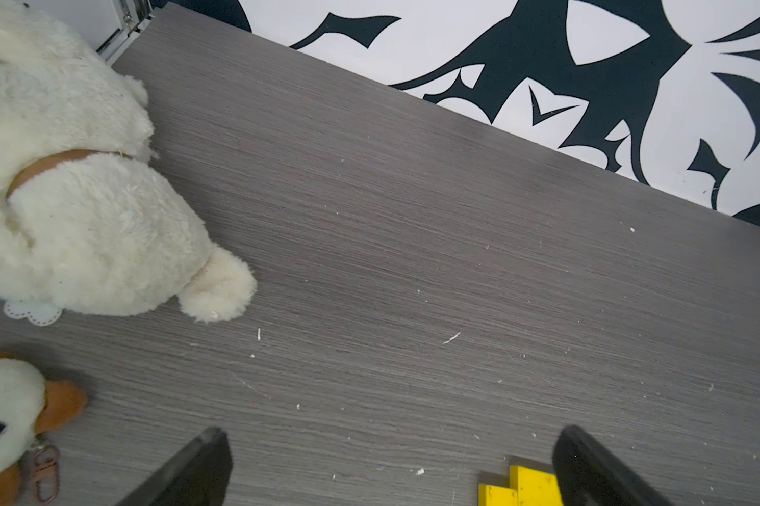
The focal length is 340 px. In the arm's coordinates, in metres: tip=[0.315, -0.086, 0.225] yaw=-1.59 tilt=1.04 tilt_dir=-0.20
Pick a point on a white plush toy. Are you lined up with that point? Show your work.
White plush toy: pixel (69, 225)
Going straight down, the gripper lands at: (307, 468)
Offset right in the picture ~ -0.165 m
Offset up in the picture ~ 0.118 m
Picture right, in the arm's axes = (cos(yaw), sin(yaw)) = (cos(-1.59), sin(-1.59)) = (-0.019, -1.000)
Picture up, in the arm's axes = (-sin(yaw), cos(yaw)) = (1.000, -0.019)
Move = offset right * picture right + offset up * picture up = -0.165 * (-0.019, -1.000) + 0.118 * (1.000, -0.019) = (0.121, 0.163) m
New position = tip + move = (0.315, -0.086) + (0.121, 0.163) = (0.436, 0.077) m
Length of the move = sqrt(0.121**2 + 0.163**2) = 0.203 m
Lined up (within 0.02 m)? 0.203 >= 0.02, so no
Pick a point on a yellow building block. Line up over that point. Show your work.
Yellow building block: pixel (497, 500)
Going straight down, the gripper lands at: (307, 468)
Offset right in the picture ~ 0.154 m
Offset up in the picture ~ -0.021 m
Picture right, in the arm's axes = (cos(yaw), sin(yaw)) = (cos(-1.59), sin(-1.59)) = (-0.019, -1.000)
Picture up, in the arm's axes = (-sin(yaw), cos(yaw)) = (1.000, -0.019)
Move = offset right * picture right + offset up * picture up = 0.154 * (-0.019, -1.000) + (-0.021) * (1.000, -0.019) = (-0.024, -0.154) m
New position = tip + move = (0.315, -0.086) + (-0.024, -0.154) = (0.291, -0.240) m
Length of the move = sqrt((-0.024)**2 + (-0.154)**2) = 0.156 m
Lined up before moving (within 0.02 m)? 0.156 >= 0.02, so no
